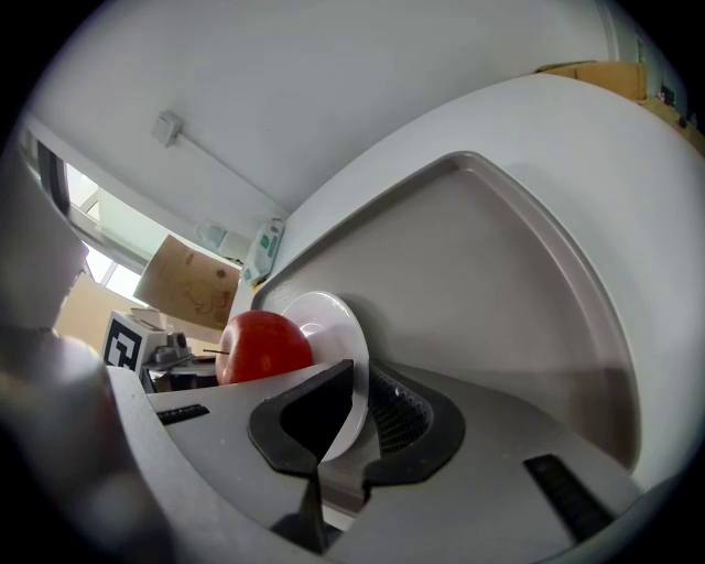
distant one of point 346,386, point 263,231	point 263,231
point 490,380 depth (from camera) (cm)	6.3
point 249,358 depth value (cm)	10.2
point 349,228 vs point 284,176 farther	point 284,176
